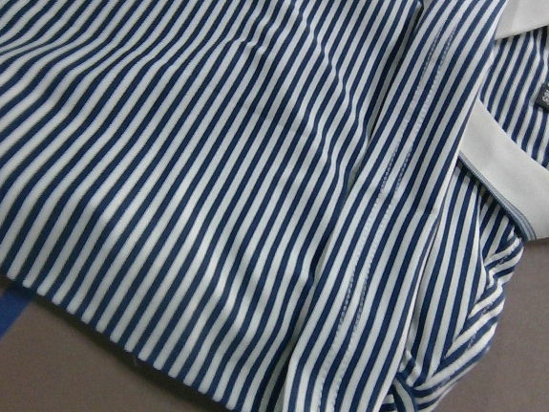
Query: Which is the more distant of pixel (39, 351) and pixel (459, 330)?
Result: Pixel (459, 330), I'd say.
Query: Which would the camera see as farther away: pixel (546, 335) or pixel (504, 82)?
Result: Probably pixel (504, 82).
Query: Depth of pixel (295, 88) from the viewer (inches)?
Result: Close to 8.5 inches.
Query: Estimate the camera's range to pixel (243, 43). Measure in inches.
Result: Roughly 8.6 inches.
